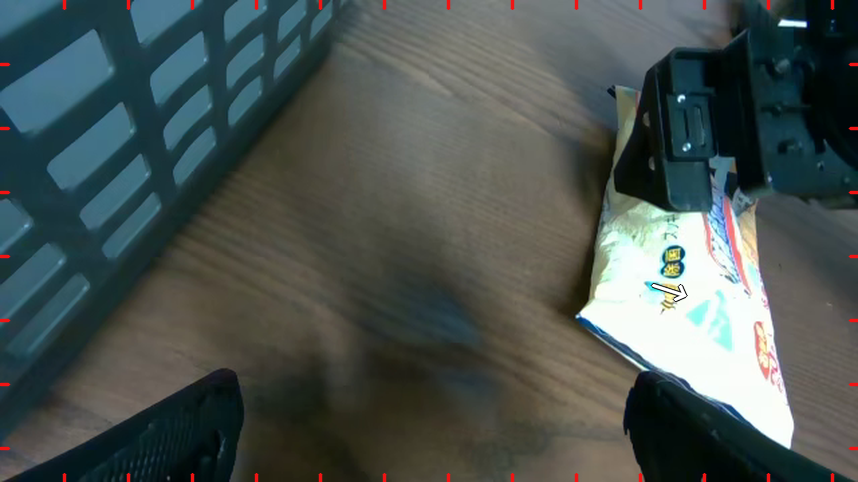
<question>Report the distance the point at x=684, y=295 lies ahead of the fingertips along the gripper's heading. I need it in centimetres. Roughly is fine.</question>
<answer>approximately 10cm</answer>
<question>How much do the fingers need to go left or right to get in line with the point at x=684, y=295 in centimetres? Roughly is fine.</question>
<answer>right by 12cm</answer>
